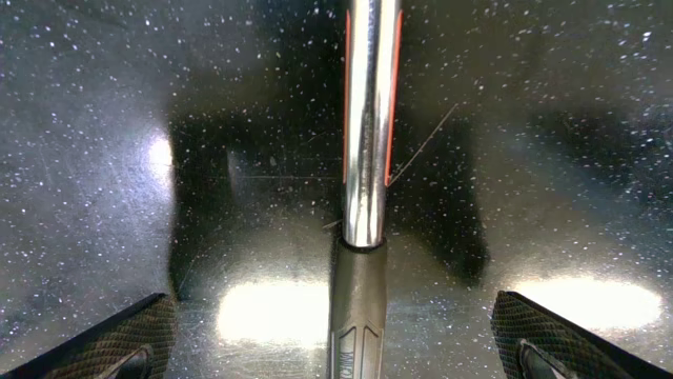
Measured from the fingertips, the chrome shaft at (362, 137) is 48 mm away.
